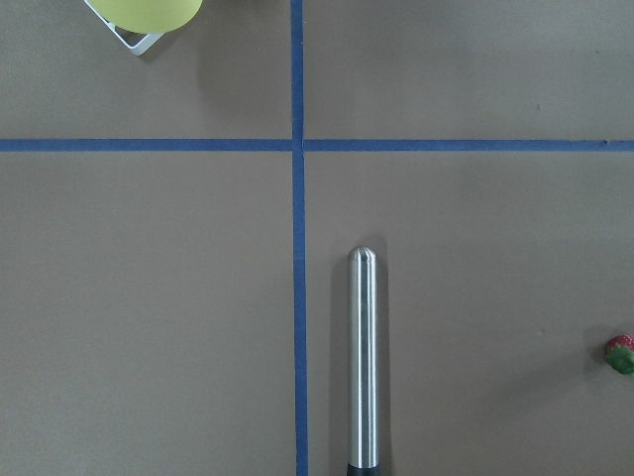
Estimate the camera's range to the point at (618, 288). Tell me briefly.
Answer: Its depth is about 397 millimetres.
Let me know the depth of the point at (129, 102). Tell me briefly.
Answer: Estimated at 371 millimetres.
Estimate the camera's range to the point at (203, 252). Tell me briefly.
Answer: The camera is 375 millimetres from the point at (203, 252).
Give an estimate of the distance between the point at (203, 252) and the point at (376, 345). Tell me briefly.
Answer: Around 160 millimetres.
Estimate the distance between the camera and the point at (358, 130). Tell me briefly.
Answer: 383 millimetres from the camera.
